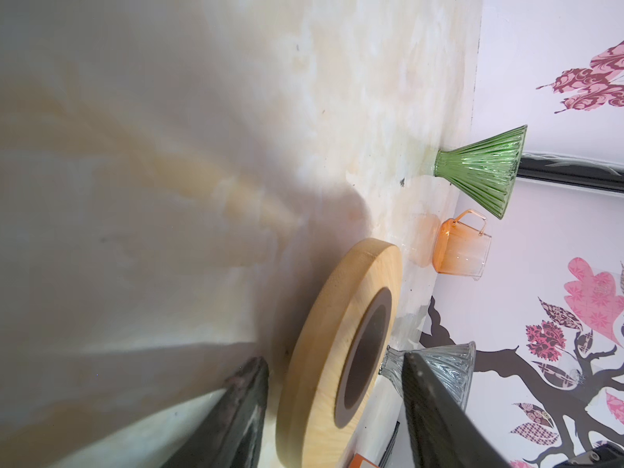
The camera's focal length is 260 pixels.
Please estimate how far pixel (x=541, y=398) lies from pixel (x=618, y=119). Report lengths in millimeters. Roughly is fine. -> 598
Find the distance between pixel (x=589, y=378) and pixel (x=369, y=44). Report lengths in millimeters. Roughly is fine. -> 844
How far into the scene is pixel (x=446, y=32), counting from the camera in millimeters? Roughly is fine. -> 205
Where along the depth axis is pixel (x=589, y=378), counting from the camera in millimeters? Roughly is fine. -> 551
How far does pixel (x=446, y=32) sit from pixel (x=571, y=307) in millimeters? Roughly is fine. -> 722
